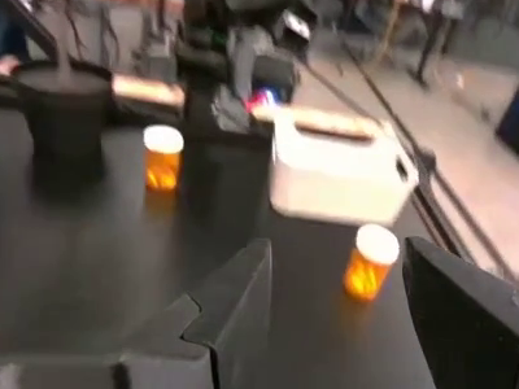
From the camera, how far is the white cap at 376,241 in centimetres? The distance between the lens and the white cap at 376,241 is 45.1 cm.
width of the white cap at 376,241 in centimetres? A gripper closing on the white cap at 376,241 needs an opening of about 5.2 cm.
